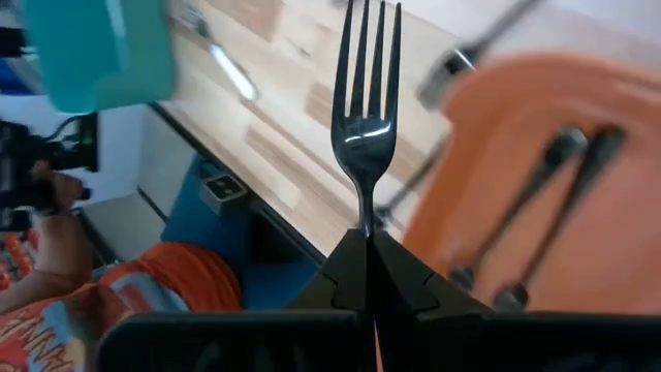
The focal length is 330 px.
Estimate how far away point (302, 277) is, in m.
0.611
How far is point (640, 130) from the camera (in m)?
0.205
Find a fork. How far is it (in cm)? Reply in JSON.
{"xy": [362, 158], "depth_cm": 11.6}
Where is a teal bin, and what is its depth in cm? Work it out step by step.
Position in the image: (99, 39)
Edge pixels: (38, 57), (171, 57)
Size in the image = 171 − 38 = 133 px
Real size ≈ 19.6 cm
Distance = focal length × real size / size in the image = 330 × 19.6 / 133 = 48.6 cm
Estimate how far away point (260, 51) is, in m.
0.384
